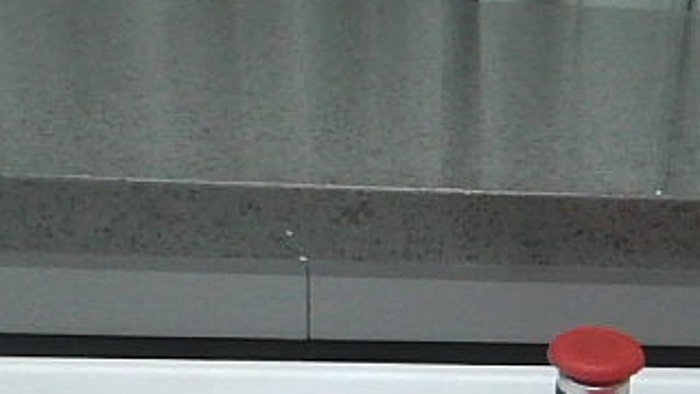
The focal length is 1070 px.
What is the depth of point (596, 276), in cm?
56.4
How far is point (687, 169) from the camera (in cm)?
58.8
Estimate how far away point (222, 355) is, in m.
0.578
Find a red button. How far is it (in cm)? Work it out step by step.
Position in the image: (589, 353)
Edges: (550, 355), (644, 355)
Span in the image = 644 - 550 = 94 px
Physical span ≈ 3.7 cm
Depth = focal length × physical span / span in the image = 1070 × 3.7 / 94 = 42.1 cm
